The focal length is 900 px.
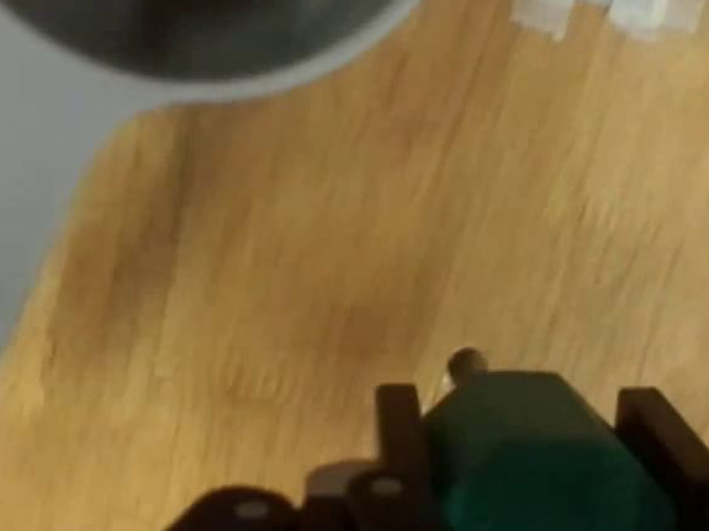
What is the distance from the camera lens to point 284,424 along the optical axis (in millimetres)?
204

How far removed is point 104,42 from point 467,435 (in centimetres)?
8.6

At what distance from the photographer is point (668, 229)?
211mm

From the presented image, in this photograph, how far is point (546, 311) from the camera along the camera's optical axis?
0.210 metres

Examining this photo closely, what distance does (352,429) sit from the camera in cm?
20.7

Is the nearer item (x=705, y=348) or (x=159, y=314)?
(x=159, y=314)

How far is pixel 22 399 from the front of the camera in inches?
7.63

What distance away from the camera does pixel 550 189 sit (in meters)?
0.205

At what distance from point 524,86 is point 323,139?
0.149 feet

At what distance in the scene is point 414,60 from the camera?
0.196m

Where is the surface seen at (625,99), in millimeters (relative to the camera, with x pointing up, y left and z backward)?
(37, -60, -205)

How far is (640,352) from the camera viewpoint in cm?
21.5

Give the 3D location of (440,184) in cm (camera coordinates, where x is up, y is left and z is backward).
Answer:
(1.8, -1.9, -20.1)

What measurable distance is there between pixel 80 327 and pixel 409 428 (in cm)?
8.4

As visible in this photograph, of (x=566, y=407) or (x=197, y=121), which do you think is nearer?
(x=566, y=407)

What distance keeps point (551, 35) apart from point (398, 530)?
126 millimetres

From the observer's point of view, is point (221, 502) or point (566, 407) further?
point (566, 407)

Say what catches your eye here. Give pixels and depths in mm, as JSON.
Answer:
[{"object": "green block", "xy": [554, 509], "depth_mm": 131}]
